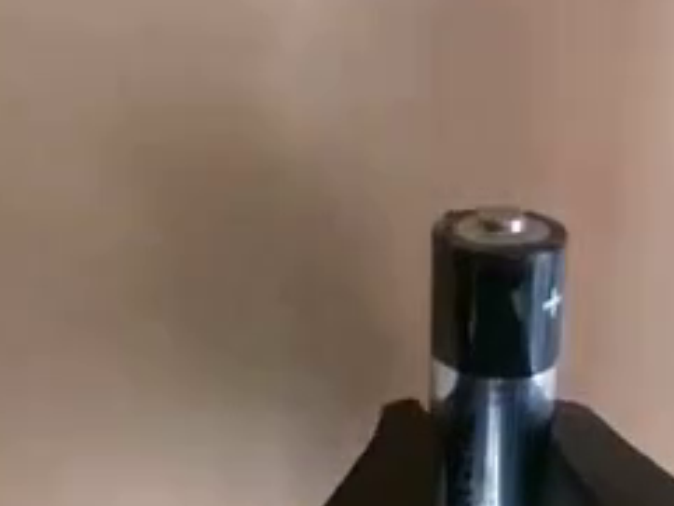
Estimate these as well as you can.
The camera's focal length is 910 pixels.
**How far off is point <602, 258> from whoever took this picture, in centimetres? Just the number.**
12

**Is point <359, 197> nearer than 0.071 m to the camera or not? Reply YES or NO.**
NO

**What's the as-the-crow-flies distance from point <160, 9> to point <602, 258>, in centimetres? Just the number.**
6

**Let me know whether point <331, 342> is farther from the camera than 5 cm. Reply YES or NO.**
YES

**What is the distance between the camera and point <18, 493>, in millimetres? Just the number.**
118

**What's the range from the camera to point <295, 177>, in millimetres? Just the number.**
110

